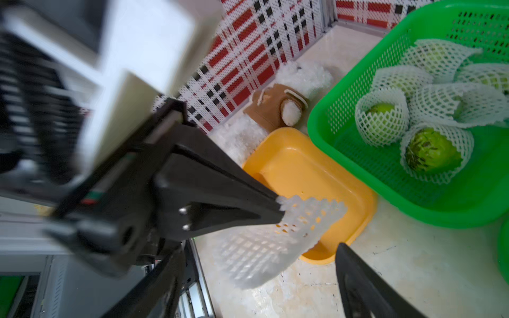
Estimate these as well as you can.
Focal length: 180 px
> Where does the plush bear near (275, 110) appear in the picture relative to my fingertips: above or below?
above
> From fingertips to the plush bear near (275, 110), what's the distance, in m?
0.347
